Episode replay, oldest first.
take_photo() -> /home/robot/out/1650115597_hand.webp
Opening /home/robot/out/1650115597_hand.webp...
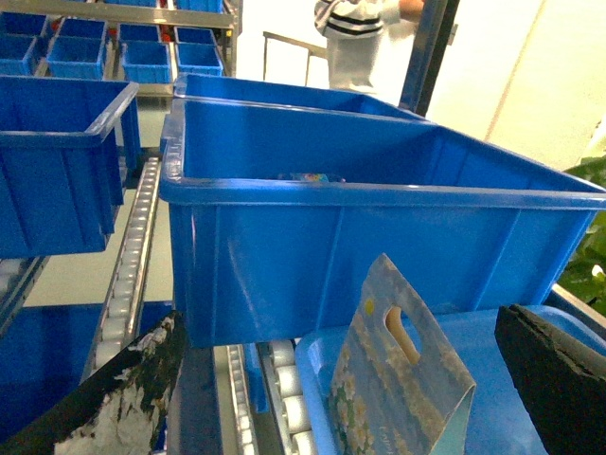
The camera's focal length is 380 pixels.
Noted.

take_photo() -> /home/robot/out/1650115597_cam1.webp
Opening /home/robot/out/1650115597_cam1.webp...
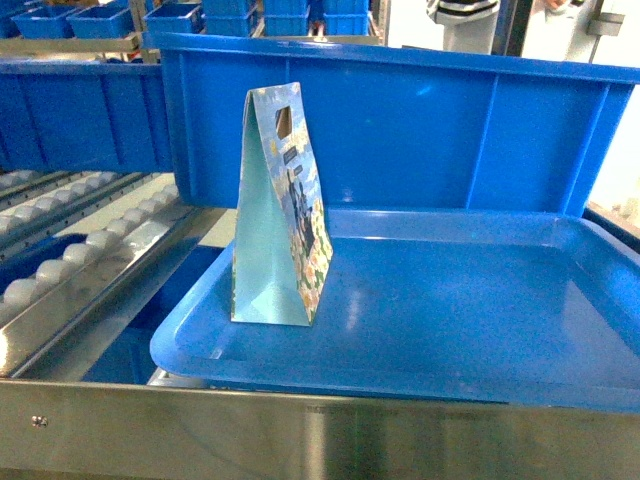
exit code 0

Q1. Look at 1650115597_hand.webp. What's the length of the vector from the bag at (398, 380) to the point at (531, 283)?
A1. 0.301 m

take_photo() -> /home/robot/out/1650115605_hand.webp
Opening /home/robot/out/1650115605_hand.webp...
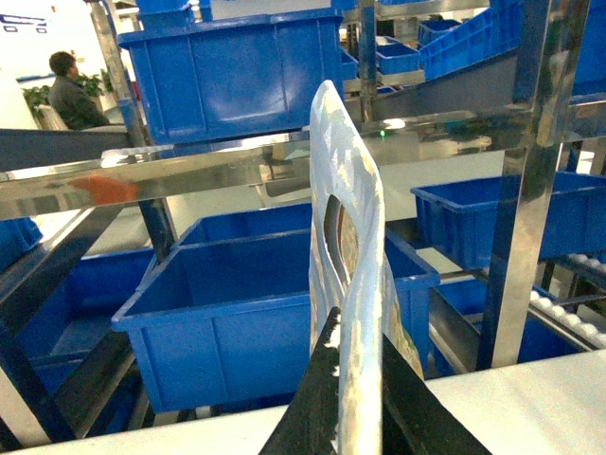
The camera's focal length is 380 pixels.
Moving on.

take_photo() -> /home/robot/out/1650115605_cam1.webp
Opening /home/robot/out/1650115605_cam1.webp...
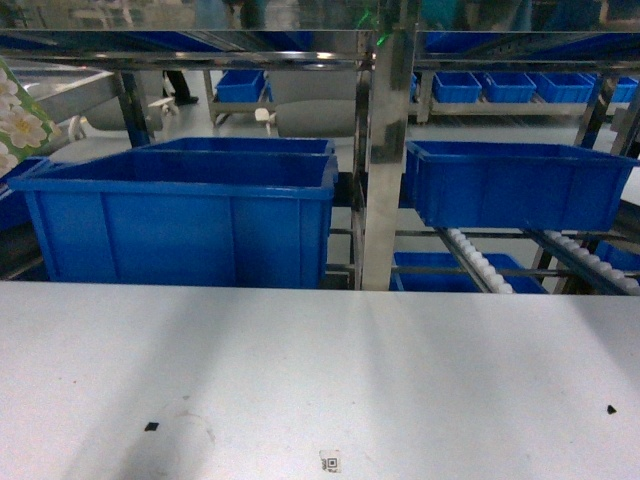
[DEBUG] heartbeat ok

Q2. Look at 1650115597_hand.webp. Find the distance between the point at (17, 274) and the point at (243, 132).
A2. About 0.360 m, straight-line.

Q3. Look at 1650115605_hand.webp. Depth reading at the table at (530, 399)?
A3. Somewhere near 0.477 m.

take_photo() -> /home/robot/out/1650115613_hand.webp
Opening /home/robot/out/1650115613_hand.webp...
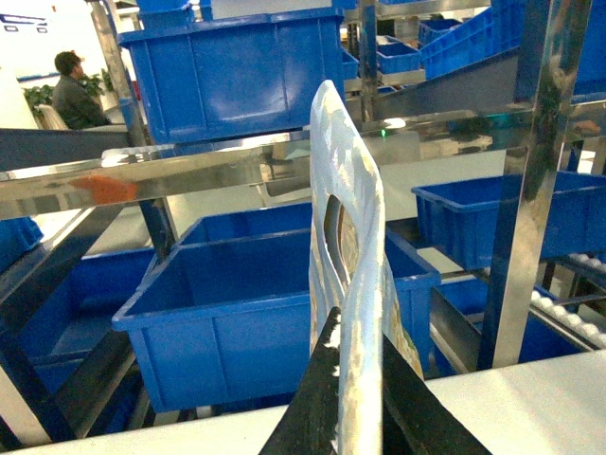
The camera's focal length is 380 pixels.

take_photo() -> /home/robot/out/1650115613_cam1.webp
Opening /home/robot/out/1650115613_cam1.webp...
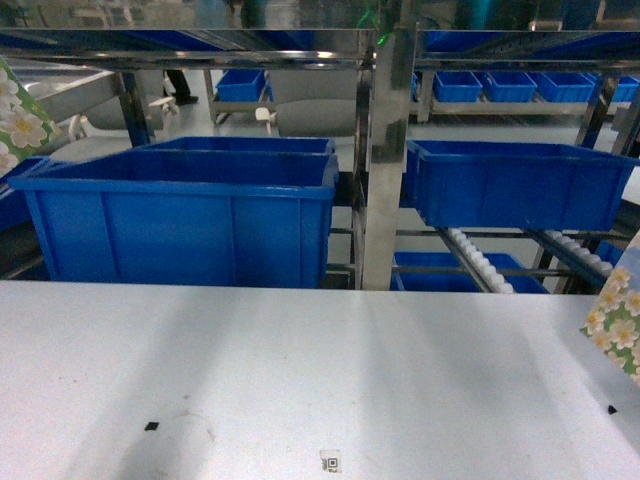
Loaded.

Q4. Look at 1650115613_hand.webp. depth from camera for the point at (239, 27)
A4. Approximately 0.576 m.

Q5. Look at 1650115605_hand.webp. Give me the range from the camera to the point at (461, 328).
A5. 0.643 m.

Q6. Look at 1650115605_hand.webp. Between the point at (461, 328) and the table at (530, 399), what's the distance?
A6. Estimated: 0.175 m.

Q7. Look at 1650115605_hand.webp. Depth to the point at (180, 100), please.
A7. 0.607 m from the camera.

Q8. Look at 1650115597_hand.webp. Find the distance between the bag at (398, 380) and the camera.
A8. Maybe 0.237 m.

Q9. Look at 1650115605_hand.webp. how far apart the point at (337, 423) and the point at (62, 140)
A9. My estimate is 0.808 m.

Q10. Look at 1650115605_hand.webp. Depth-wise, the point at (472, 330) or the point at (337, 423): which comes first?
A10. Going with the point at (337, 423).

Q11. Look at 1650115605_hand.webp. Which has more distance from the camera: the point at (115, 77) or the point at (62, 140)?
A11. My answer is the point at (115, 77).

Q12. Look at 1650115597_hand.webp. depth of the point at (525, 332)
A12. 0.089 m.

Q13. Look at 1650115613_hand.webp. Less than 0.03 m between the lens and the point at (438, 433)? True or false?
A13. False

